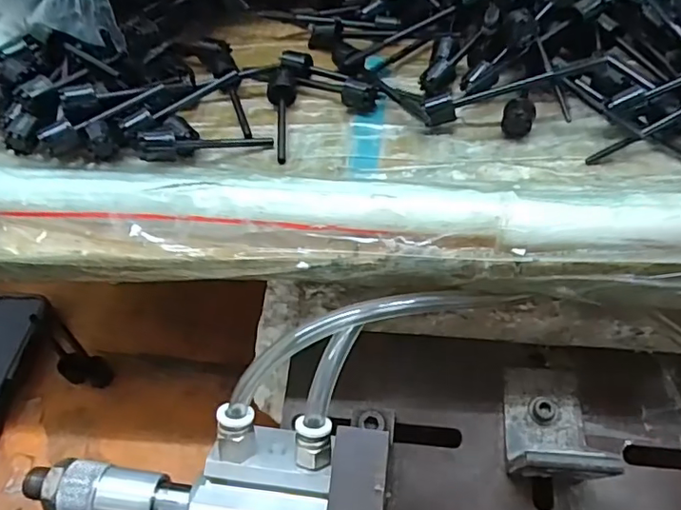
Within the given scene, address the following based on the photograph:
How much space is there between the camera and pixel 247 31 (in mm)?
367

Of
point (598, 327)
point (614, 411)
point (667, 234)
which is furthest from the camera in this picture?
point (598, 327)

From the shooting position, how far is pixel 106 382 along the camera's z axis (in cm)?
35.1

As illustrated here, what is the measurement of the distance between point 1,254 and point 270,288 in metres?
0.137

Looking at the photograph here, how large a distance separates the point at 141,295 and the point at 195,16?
0.641ft

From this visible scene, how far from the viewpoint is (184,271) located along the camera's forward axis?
238 mm

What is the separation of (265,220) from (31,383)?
0.231 meters

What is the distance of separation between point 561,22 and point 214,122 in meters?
0.190

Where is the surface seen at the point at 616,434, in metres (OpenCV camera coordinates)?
(0.129, 0.084, 0.261)

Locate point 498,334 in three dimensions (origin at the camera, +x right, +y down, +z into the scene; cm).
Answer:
(8.5, 4.3, 30.1)

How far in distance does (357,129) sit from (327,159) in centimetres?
2.6

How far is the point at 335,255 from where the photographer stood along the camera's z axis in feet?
0.752

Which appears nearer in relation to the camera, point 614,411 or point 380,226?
point 380,226

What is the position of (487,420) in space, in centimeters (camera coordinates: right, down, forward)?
(7.1, 7.9, 26.9)

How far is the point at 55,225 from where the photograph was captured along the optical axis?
0.247 m

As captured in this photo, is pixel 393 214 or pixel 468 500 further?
pixel 468 500

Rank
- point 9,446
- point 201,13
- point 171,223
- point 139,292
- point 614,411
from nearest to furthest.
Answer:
point 171,223 < point 614,411 < point 9,446 < point 201,13 < point 139,292

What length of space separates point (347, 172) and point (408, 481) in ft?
0.482

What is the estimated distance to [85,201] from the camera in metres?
0.245

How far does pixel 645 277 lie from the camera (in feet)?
0.699

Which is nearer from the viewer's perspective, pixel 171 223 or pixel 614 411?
pixel 171 223

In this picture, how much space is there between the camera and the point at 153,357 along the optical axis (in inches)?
14.16

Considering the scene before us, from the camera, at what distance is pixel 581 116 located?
0.287 metres
